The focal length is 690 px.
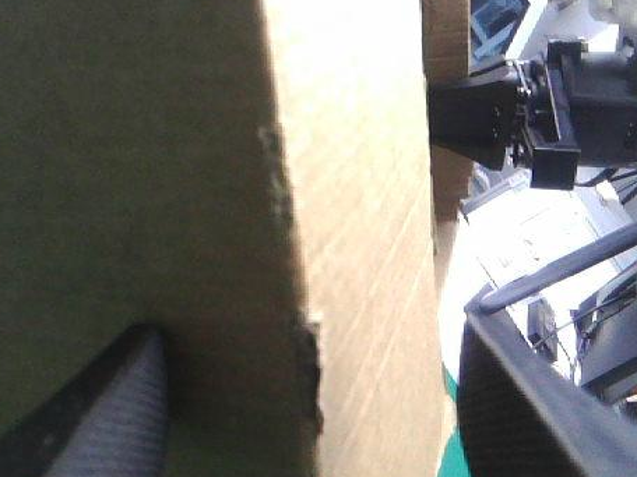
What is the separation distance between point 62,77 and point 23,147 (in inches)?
0.59

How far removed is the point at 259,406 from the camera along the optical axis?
0.396ft

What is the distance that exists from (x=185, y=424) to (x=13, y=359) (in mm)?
36

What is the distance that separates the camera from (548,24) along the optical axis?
4.14m

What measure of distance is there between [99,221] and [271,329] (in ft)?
0.11

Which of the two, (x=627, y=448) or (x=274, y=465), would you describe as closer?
(x=627, y=448)

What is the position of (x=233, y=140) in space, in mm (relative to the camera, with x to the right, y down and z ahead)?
(-13, -15, 102)

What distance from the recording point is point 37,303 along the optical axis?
0.410 feet

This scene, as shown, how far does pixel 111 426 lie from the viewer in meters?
0.09

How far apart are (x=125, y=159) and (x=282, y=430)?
5.3 centimetres

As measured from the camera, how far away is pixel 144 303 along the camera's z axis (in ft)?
0.39

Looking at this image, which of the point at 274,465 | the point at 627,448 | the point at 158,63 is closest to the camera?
the point at 627,448

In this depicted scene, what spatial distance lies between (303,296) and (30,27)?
0.06 meters

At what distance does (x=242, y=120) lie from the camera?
0.10 metres

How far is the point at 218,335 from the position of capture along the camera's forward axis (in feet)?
0.38

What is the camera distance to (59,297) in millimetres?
123

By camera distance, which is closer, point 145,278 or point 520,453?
point 520,453

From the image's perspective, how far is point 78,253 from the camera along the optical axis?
0.12 metres

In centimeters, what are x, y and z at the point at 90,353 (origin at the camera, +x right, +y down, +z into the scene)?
(-4.1, 2.1, 12.6)

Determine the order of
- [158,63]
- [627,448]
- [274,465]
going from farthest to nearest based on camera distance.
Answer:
[274,465]
[158,63]
[627,448]

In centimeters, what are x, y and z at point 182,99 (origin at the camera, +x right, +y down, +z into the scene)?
(-2.0, -2.1, 10.2)
